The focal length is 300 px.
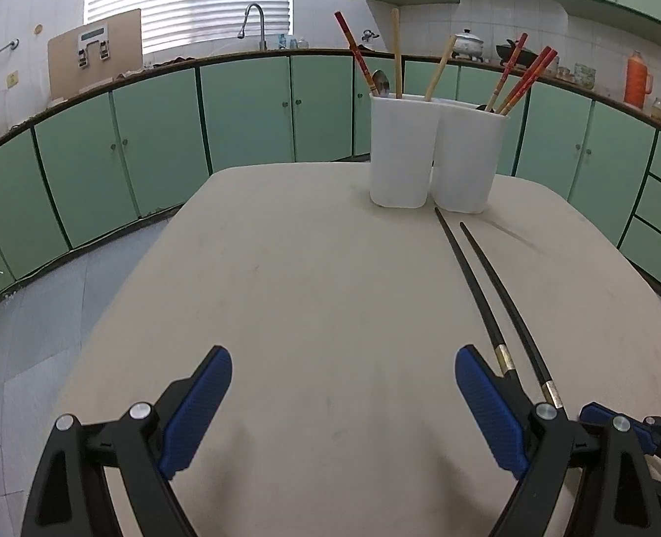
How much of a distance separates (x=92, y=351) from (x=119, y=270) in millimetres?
1170

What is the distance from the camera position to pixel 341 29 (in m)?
1.853

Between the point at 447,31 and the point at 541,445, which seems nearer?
the point at 541,445

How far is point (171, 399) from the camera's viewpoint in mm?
78

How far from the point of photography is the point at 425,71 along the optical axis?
5.312 feet

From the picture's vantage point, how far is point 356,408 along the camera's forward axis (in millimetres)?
148

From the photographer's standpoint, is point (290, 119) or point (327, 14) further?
point (327, 14)

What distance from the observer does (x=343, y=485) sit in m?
0.114

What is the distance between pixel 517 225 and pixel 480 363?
277 mm

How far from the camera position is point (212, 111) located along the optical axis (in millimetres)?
1274

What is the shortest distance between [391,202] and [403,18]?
284.6 centimetres

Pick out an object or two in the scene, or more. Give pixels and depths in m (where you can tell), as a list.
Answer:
- curved faucet [262,40]: 1.533 m
- orange thermos [637,79]

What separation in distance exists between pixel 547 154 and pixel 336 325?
1644mm

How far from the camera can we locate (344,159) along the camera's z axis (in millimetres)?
1902

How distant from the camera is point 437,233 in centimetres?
28.5

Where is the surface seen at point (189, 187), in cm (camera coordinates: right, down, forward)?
(-73.5, -41.9, 142.2)

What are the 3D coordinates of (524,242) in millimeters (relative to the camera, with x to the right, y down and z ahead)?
(203, -28, 272)

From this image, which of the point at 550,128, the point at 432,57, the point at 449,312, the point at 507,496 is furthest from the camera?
the point at 432,57
